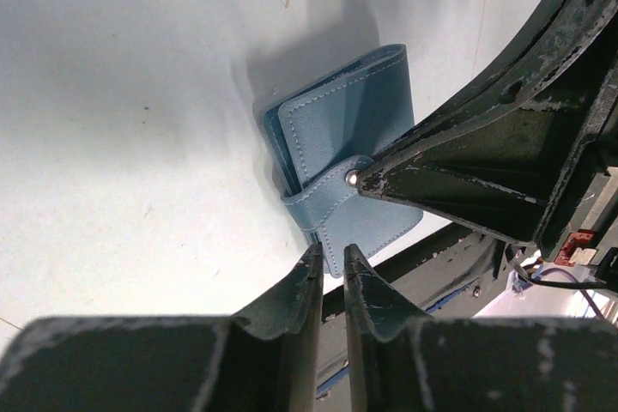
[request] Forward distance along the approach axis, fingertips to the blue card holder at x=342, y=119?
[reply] 55 millimetres
